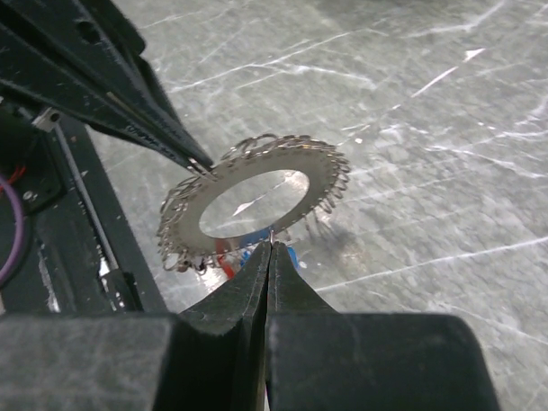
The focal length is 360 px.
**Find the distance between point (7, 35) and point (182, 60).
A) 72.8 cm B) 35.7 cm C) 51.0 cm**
B

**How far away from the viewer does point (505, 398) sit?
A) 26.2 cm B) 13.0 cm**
A

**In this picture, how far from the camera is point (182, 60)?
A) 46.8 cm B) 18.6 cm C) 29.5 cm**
A

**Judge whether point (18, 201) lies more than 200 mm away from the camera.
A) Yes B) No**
A

